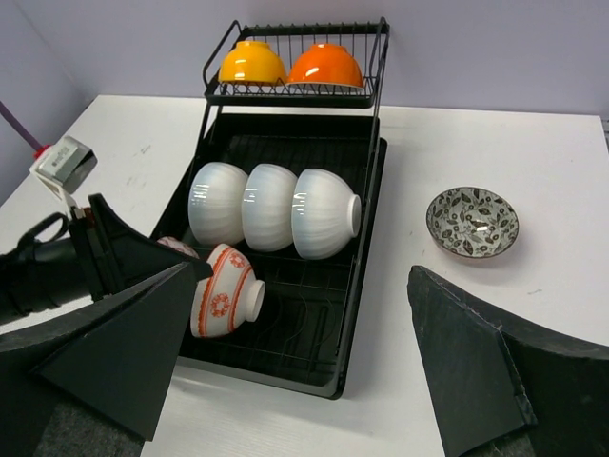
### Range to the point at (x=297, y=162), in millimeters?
645 mm

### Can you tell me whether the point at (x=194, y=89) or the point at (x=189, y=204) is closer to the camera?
the point at (x=189, y=204)

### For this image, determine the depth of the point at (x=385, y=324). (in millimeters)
500 mm

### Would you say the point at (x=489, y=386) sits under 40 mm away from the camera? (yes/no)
no

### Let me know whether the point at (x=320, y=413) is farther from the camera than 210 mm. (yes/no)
yes

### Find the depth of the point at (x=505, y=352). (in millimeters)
73 mm

